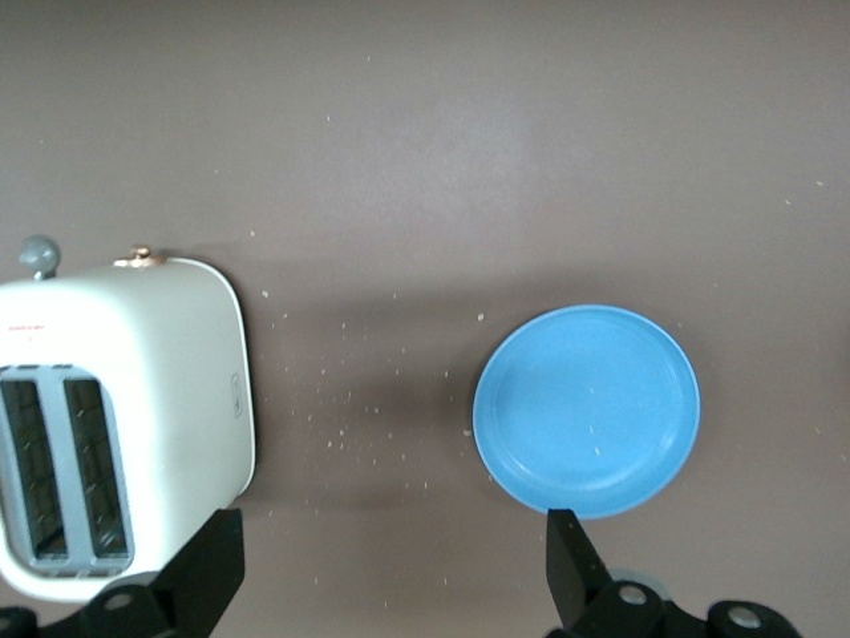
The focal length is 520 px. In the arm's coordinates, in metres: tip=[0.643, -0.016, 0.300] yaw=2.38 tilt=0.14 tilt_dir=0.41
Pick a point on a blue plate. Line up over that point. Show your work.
Blue plate: pixel (586, 411)
Where the gripper would land: (437, 319)
Error right in the picture ≈ 0.135 m
Error up in the picture ≈ -0.087 m
Picture right, in the arm's axes = (cos(yaw), sin(yaw)) = (cos(2.38), sin(2.38)) = (-0.724, 0.690)
Picture up, in the arm's axes = (-sin(yaw), cos(yaw)) = (-0.690, -0.724)
Move = error right × picture right + error up × picture up = 0.135 × (-0.724, 0.690) + (-0.087) × (-0.690, -0.724) = (-0.038, 0.156) m
New position = tip + move = (0.643, -0.016) + (-0.038, 0.156) = (0.605, 0.140) m
Length of the move = √((-0.038)² + 0.156²) = 0.161 m
Lined up already (within 0.02 m)? 0.161 ≥ 0.02, so no
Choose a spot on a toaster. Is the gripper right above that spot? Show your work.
Toaster: pixel (128, 412)
Where the gripper would land: (437, 319)
Error right in the picture ≈ -0.188 m
Error up in the picture ≈ -0.023 m
Picture right, in the arm's axes = (cos(yaw), sin(yaw)) = (cos(2.38), sin(2.38)) = (-0.724, 0.690)
Picture up, in the arm's axes = (-sin(yaw), cos(yaw)) = (-0.690, -0.724)
Move = error right × picture right + error up × picture up = -0.188 × (-0.724, 0.690) + (-0.023) × (-0.690, -0.724) = (0.152, -0.113) m
New position = tip + move = (0.643, -0.016) + (0.152, -0.113) = (0.795, -0.129) m
Length of the move = √(0.152² + (-0.113)²) = 0.189 m
Lined up (within 0.02 m)? 0.189 ≥ 0.02, so no
